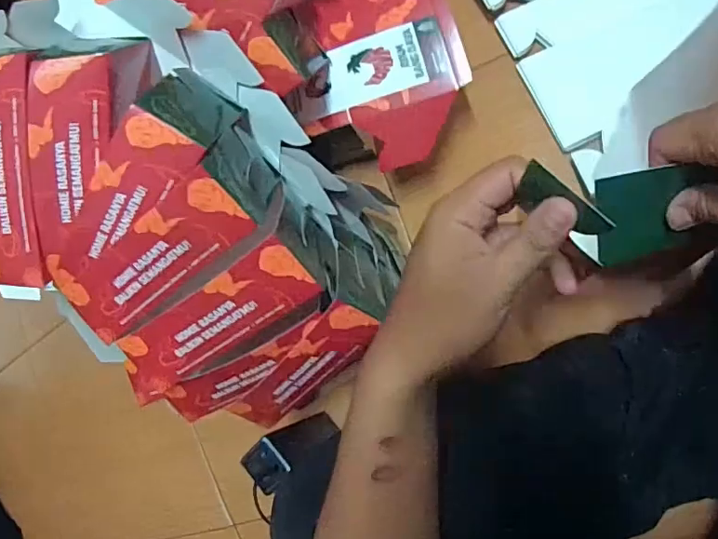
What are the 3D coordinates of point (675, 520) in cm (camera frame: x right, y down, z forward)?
(30.2, 24.8, 45.9)

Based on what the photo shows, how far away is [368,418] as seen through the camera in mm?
298

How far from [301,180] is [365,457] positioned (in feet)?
0.88

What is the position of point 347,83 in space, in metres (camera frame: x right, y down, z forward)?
(-0.016, -0.181, 0.539)

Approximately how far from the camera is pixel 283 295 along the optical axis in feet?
1.33

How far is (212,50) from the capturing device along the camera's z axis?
1.402 ft

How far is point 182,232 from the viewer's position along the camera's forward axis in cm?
37.4

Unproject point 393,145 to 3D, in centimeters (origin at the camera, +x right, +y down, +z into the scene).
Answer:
(3.1, -11.9, 54.3)

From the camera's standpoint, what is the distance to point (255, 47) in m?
0.43

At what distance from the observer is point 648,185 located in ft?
0.86

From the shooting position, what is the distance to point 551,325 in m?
0.53

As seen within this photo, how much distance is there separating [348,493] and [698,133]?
0.27 metres

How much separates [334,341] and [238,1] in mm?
285

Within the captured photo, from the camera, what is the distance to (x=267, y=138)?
17.92 inches

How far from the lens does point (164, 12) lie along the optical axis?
0.41m
